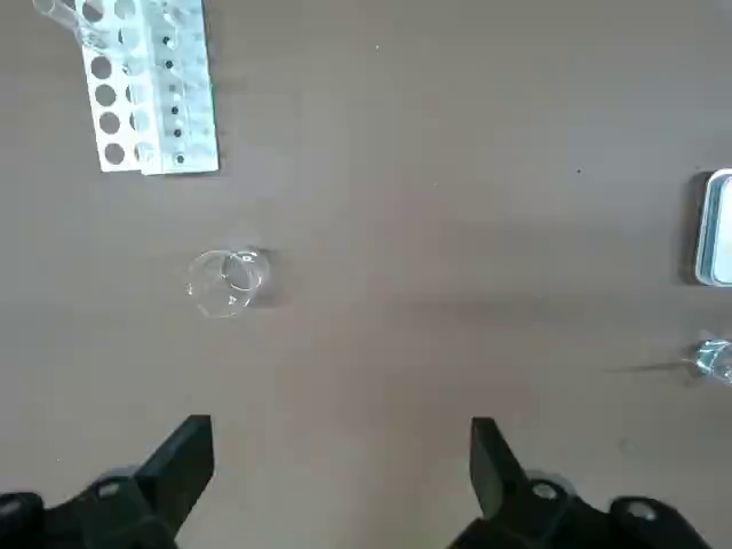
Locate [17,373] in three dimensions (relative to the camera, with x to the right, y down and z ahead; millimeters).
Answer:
(-507, 134, 637)

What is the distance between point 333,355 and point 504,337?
0.24 metres

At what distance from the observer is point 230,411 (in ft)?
2.10

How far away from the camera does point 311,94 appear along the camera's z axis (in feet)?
1.84

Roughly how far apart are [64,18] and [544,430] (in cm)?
74.6

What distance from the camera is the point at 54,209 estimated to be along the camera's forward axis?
1.947 ft

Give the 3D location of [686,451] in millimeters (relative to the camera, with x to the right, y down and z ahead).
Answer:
(464, 248, 639)

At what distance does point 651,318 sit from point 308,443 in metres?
0.51

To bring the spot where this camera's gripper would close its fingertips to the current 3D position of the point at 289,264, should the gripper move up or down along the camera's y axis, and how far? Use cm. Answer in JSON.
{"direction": "up", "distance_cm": 7.2}

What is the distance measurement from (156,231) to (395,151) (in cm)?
33.7

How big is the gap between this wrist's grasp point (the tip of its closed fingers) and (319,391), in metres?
0.49

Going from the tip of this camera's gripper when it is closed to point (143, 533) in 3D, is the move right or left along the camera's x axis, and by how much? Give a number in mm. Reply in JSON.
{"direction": "left", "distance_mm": 31}

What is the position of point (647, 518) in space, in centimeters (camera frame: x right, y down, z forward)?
(5.4, 4.6, 8.5)

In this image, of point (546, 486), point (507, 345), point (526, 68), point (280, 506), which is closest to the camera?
point (546, 486)

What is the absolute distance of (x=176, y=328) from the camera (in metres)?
0.62

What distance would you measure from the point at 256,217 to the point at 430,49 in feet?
1.01

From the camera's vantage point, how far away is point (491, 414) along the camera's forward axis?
0.64 metres

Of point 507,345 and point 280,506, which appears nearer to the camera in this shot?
point 507,345

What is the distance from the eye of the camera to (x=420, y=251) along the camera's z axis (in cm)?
59.5

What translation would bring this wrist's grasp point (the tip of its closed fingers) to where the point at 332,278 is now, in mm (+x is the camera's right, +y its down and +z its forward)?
(-40, -54, 448)

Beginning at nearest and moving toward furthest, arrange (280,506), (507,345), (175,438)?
(175,438) → (507,345) → (280,506)

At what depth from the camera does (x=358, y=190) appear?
0.58 m

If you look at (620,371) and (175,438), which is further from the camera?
(620,371)

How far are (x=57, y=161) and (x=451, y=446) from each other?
26.31 inches

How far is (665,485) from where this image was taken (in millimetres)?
650

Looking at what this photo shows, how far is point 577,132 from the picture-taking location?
0.56 m
